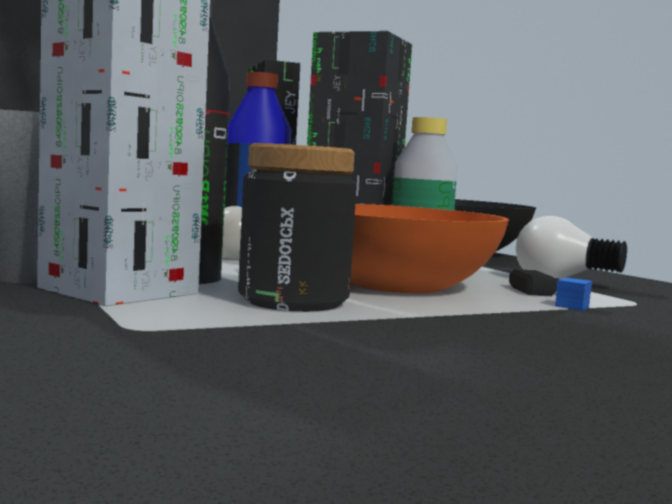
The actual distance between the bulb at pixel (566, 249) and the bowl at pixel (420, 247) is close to 17 cm.
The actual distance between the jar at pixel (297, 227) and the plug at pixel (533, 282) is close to 20 cm.
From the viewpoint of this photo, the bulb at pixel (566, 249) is 59 cm away.
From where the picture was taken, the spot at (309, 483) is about 20 cm away.
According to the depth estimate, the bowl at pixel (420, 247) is 47 cm from the camera.
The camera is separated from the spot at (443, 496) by 20 cm.
